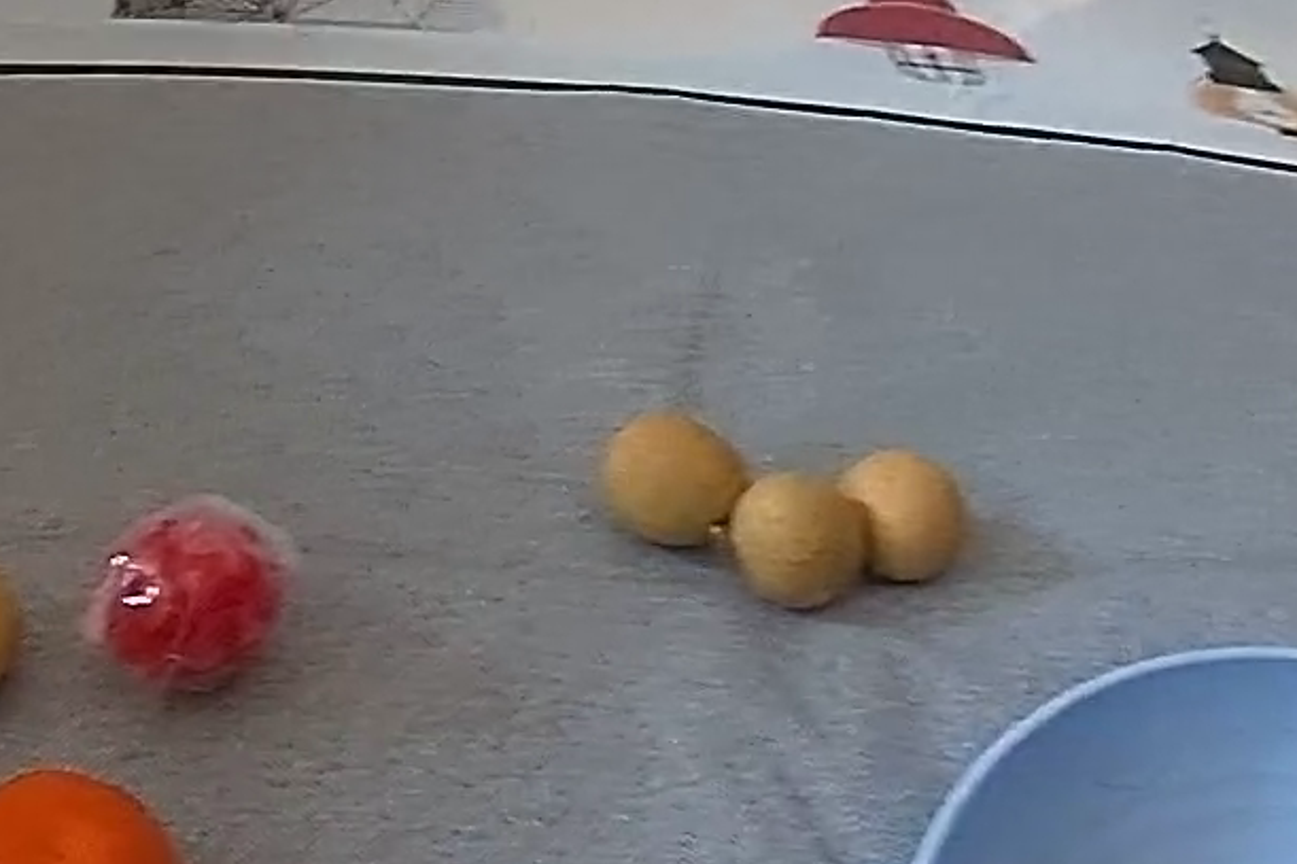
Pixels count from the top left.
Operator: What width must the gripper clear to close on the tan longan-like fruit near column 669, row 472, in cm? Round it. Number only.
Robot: 3
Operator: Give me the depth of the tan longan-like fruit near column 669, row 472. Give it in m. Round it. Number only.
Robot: 0.31
